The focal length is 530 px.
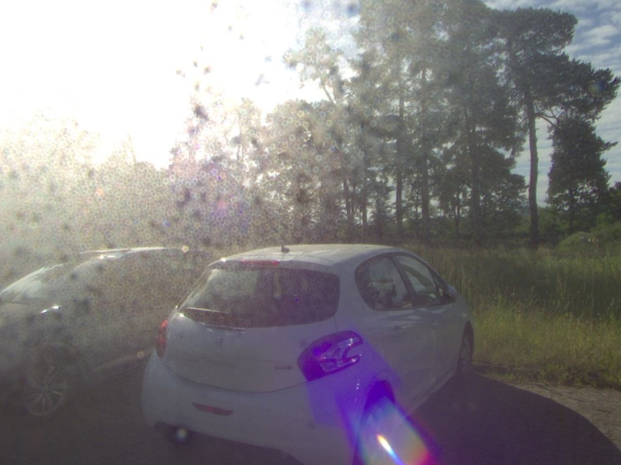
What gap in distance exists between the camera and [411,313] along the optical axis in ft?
13.3

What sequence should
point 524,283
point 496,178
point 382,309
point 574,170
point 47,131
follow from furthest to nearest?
point 496,178
point 574,170
point 47,131
point 524,283
point 382,309

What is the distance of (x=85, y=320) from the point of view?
474 cm

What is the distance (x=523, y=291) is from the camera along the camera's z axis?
9.54 metres

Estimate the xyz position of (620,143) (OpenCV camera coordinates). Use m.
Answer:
(22.86, -6.36, 41.73)

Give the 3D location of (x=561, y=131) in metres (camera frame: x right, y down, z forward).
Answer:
(19.42, -7.59, 43.38)

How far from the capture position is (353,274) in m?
3.53

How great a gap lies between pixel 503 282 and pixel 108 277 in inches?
292

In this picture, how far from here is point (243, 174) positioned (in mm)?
54912

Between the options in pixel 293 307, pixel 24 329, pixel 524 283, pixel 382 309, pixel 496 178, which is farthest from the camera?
pixel 496 178

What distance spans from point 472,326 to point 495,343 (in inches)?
40.3

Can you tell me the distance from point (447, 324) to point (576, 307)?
13.9 feet

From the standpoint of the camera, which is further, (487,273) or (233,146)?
(233,146)

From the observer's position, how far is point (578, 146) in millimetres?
42178

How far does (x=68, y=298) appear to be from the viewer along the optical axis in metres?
4.79

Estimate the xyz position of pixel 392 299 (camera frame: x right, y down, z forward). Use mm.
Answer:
(580, 471, 3863)

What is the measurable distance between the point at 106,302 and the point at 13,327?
844 mm

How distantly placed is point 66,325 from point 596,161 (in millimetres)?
45586

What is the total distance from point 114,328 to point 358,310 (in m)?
2.76

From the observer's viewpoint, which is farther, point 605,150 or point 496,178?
point 496,178

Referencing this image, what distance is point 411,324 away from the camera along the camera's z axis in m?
3.90

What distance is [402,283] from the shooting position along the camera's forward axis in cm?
416

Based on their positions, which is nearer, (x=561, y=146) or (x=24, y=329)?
(x=24, y=329)
